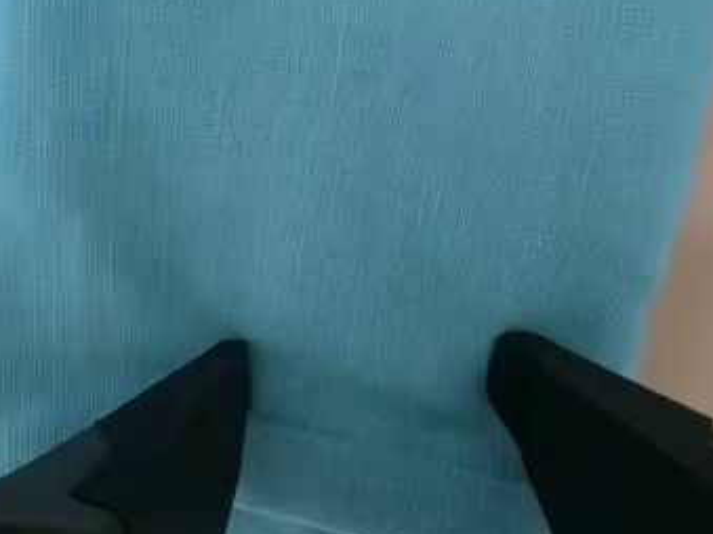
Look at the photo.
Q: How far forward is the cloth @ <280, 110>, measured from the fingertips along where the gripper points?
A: 7 mm
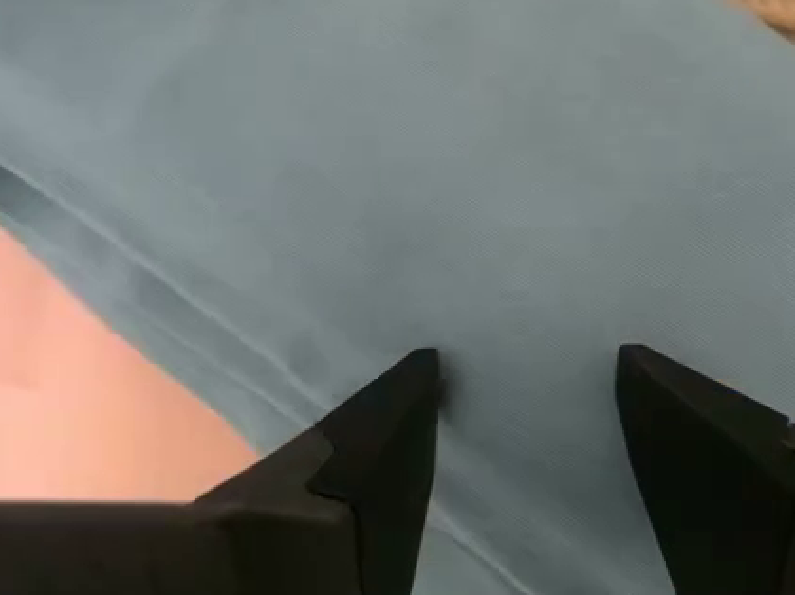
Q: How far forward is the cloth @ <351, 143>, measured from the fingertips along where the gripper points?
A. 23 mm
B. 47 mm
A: A
